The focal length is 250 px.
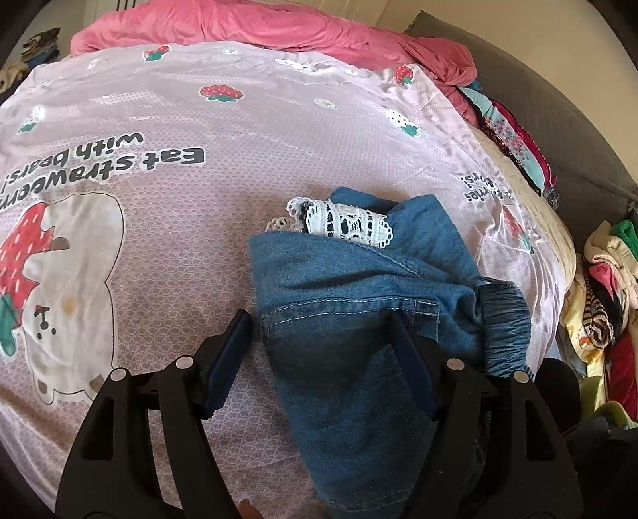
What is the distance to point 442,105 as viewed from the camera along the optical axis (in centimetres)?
44.9

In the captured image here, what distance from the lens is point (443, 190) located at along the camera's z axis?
11.27 inches

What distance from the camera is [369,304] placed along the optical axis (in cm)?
10.4

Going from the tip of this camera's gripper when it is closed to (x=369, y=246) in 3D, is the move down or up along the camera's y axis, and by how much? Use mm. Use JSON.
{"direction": "up", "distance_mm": 39}

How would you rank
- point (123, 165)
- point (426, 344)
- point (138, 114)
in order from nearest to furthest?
point (426, 344), point (123, 165), point (138, 114)

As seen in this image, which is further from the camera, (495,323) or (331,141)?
(331,141)

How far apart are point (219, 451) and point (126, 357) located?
6.1cm

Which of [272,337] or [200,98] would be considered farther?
[200,98]

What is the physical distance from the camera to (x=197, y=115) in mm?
200

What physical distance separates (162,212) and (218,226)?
0.041 m

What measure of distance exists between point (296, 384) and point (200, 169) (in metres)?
0.161

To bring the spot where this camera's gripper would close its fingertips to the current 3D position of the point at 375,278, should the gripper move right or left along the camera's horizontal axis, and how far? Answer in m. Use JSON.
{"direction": "right", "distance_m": 0.026}

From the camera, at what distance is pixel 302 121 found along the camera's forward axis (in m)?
0.255

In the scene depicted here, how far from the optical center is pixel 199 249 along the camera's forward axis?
0.428 feet

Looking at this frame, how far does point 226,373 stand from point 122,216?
4.92 inches

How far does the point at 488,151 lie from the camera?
0.632 m

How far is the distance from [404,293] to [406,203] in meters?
0.091

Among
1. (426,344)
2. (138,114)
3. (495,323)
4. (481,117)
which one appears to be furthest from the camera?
(481,117)

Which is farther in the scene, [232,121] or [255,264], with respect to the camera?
[232,121]

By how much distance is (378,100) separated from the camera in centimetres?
39.7

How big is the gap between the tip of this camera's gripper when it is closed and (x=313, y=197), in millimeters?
99

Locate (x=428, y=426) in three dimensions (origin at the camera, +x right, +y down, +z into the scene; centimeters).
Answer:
(5.3, 8.3, 8.8)

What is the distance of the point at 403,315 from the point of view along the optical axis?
0.103m

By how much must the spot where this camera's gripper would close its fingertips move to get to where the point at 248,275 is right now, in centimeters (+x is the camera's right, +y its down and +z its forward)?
(-3.9, -2.3, 0.2)

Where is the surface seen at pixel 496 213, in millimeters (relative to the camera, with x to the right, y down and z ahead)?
(269, -61, 296)

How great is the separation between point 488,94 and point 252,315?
175.9cm

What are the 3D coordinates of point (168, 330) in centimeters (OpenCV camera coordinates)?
(-7.3, 3.7, 9.9)
